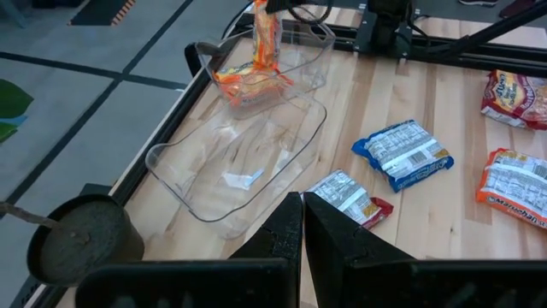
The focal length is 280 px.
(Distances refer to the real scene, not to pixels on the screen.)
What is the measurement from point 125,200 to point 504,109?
2.411 ft

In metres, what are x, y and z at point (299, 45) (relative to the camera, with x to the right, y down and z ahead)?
(0.062, -0.291, 0.728)

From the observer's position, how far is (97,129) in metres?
2.049

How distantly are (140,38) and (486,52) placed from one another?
9.830ft

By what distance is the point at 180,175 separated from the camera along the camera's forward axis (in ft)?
1.753

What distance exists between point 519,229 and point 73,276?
64.2cm

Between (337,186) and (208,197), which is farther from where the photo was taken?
(208,197)

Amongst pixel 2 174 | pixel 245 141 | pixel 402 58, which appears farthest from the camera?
pixel 2 174

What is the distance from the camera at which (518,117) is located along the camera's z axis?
1.708 feet

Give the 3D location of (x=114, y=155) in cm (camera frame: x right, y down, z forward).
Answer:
(-110.1, -0.7, 187.6)

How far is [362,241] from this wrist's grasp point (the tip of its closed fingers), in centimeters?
4.5

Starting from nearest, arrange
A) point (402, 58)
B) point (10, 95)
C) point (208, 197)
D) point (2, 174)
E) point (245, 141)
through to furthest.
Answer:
point (10, 95) < point (208, 197) < point (245, 141) < point (402, 58) < point (2, 174)

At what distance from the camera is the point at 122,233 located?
0.385 m

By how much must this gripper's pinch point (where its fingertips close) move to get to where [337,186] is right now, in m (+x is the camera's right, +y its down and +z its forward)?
(0.088, 0.030, 0.338)

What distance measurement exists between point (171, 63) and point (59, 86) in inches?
38.99

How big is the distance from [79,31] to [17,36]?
0.695 meters

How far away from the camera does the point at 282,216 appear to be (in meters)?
0.081

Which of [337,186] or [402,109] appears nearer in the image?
[337,186]

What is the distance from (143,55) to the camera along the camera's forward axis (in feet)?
8.532

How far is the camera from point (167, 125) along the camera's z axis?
23.50 inches

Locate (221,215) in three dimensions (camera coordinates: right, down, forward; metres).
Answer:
(-0.094, 0.102, 0.479)

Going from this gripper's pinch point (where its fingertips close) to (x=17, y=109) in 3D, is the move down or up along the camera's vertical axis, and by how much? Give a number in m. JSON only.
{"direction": "up", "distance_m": 0.051}

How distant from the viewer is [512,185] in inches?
17.18

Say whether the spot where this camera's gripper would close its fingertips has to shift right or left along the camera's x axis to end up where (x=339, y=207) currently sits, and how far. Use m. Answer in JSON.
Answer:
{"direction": "right", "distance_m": 0.088}

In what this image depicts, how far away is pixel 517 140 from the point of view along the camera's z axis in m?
0.517

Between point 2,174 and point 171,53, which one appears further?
point 171,53

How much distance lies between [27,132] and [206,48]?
7.278 ft
